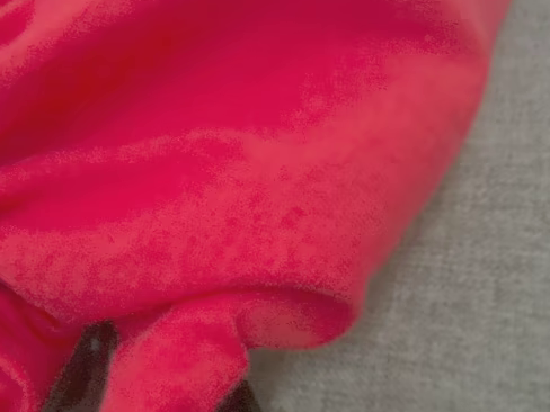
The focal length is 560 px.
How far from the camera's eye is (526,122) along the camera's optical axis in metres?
0.124

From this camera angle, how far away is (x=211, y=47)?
0.098 metres

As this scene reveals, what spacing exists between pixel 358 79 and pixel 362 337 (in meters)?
0.043

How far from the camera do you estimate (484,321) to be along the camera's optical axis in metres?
0.095

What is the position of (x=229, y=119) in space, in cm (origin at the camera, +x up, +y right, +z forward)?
(1.5, -0.8, 9.7)

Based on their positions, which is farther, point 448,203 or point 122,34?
point 448,203

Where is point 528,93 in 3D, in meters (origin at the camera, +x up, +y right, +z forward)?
(0.023, 0.052, 0.130)

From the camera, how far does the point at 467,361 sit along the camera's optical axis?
3.58 inches

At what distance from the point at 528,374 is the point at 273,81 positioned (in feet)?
0.202

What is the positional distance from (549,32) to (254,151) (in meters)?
0.089

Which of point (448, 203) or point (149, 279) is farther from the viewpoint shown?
point (448, 203)

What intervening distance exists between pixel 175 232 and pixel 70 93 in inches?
1.23

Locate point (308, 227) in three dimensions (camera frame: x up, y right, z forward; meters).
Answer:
(-0.003, 0.005, 0.084)

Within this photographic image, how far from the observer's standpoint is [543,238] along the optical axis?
0.104 m

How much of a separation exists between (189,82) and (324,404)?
0.194 feet

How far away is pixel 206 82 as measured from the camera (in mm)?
99

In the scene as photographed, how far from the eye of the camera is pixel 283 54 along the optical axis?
10.0 centimetres

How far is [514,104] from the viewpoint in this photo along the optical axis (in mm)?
128

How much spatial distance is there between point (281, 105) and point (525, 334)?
54mm

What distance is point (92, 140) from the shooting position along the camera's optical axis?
0.315 ft
